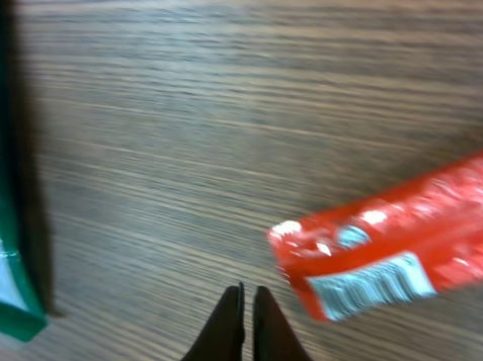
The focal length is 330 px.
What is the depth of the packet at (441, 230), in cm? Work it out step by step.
Real span ≈ 2.8 cm
Edges: (421, 177), (462, 286)
Span in pixels = √((462 − 421)² + (286 − 177)²) = 116 px
Distance from the camera = focal length × real span ÷ span in pixels = 330 × 2.8 ÷ 116 = 8.0 cm
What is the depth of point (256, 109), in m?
0.098
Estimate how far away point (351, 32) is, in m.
0.083
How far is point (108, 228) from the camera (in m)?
0.135
